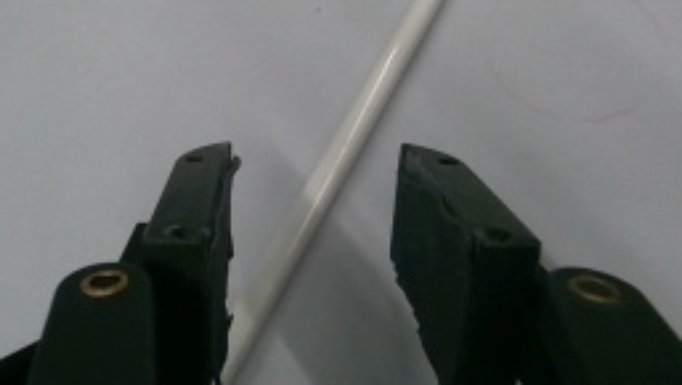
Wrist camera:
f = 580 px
What is the distance between the camera and the point at 303,272 in m? Tell me briefly.
Roughly 0.125m.
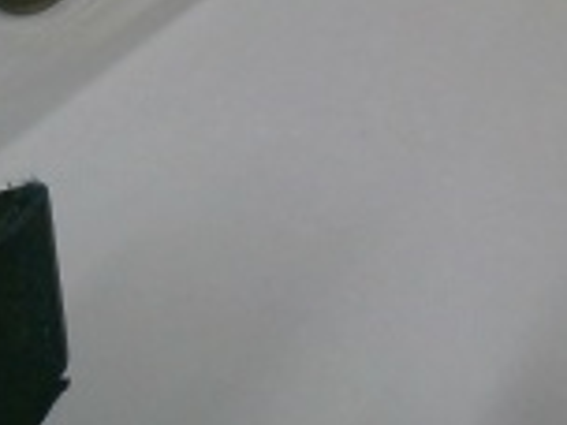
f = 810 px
What is the distance between the camera and the point at 565,9 in m? Tell me briefly.
Roughly 0.244m.
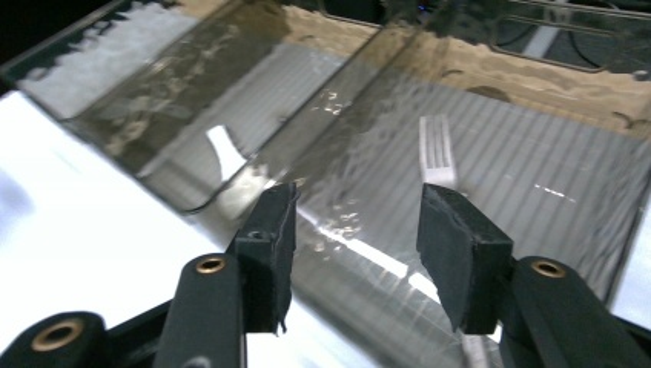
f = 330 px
What is the distance between the camera and the point at 109,52 in m? Tell me briefly.
Roughly 0.394m.
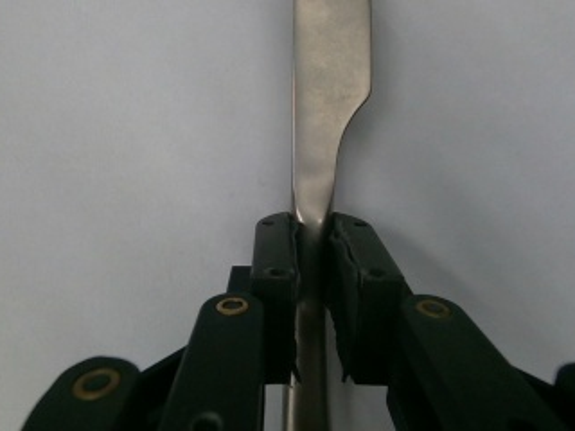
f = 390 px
What is the distance between the camera and the point at 333,216 in m? Tell me briefly.
Roughly 0.094m.
